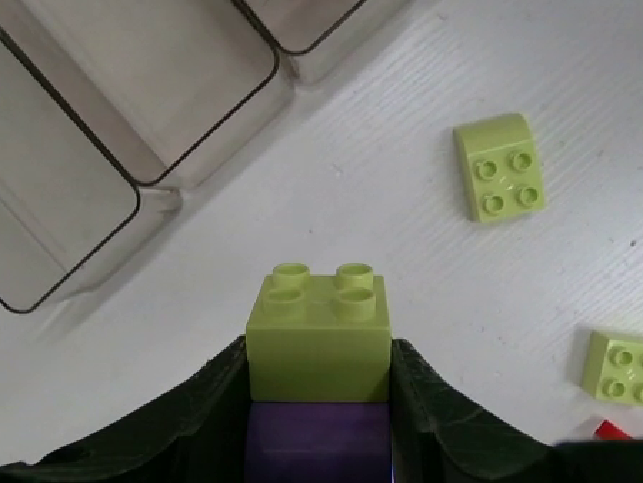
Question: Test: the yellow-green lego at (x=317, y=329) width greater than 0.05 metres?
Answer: no

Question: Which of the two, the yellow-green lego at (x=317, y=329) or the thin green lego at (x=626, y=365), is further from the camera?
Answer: thin green lego

